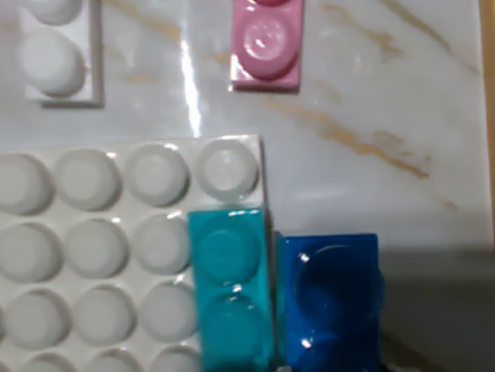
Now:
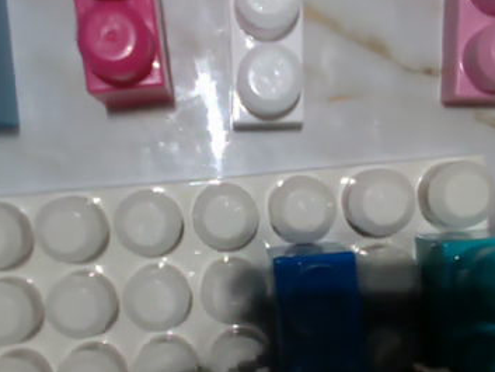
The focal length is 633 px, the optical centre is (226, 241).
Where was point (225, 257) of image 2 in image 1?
[17, 224]
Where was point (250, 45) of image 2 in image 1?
[37, 28]
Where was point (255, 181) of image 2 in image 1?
[51, 153]
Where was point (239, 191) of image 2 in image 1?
[18, 163]
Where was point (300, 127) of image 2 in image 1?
[102, 105]
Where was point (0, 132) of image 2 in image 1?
out of view
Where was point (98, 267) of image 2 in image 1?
out of view
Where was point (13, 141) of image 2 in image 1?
out of view
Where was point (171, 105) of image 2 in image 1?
out of view
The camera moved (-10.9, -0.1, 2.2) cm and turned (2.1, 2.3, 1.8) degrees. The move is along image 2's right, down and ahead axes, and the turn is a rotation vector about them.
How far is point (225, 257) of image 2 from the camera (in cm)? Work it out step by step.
In image 1: (17, 224)
Lens distortion: small
Corrected for the turn = (17, 224) rotated by (-2.1, -2.3, -1.8) degrees = (-12, 254)
Parallax in x = -12 - 225 = -237 px
Pixels from centre = -12 - 226 = -238 px
Depth = (focal length * move right - pixels from centre * move ahead) / parallax = (633 * (-10.9) - (-238) * 2.2) / (-237) = (-6899.7 - (-523.6)) / (-237) = -6376.1 / (-237) = 26.9 cm
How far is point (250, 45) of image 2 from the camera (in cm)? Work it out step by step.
In image 1: (37, 28)
Lens distortion: small
Corrected for the turn = (37, 28) rotated by (-2.1, -2.3, -1.8) degrees = (5, 57)
Parallax in x = 5 - 250 = -245 px
Pixels from centre = 5 - 226 = -221 px
Depth = (focal length * move right - pixels from centre * move ahead) / parallax = (633 * (-10.9) - (-221) * 2.2) / (-245) = (-6899.7 - (-486.2)) / (-245) = -6413.5 / (-245) = 26.2 cm
